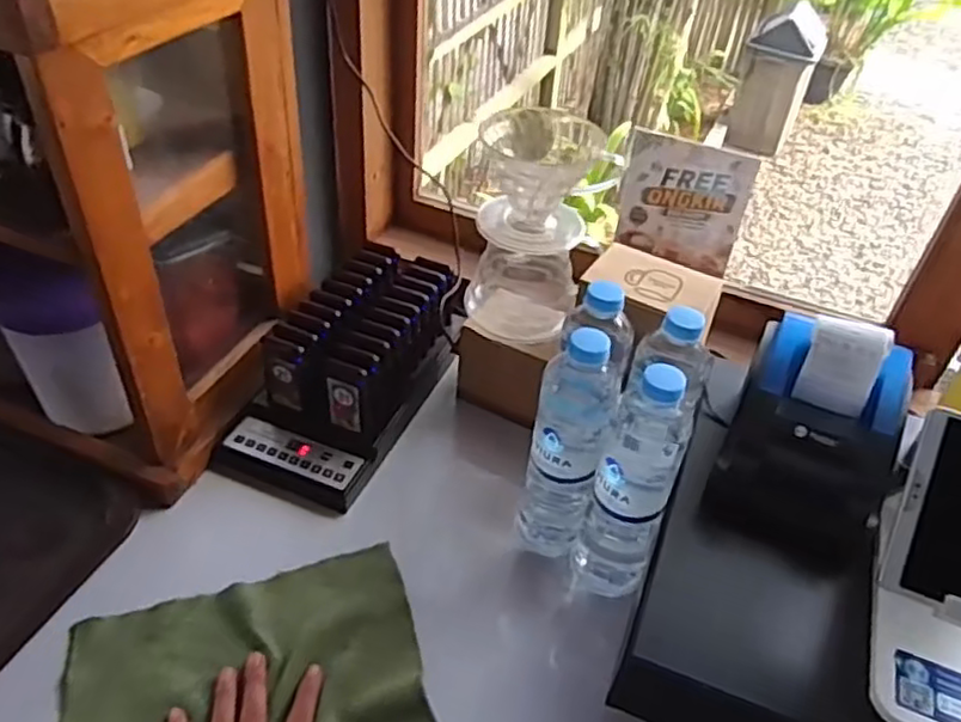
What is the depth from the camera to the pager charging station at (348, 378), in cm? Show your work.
Edge pixels: (424, 258), (266, 484)
Physical size across the view ≈ 28.9 cm
Apparent size = √((424 − 266)² + (484 − 258)²) = 276 px
Focal length ≈ 760 px
Distance from the camera = focal length × physical size / apparent size = 760 × 28.9 / 276 = 79.6 cm
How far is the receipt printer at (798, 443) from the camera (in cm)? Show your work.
Edge pixels: (887, 337), (802, 551)
Physical size across the view ≈ 19.0 cm
Apparent size = √((887 − 802)² + (551 − 337)²) = 230 px
Distance from the camera = focal length × physical size / apparent size = 760 × 19.0 / 230 = 62.8 cm
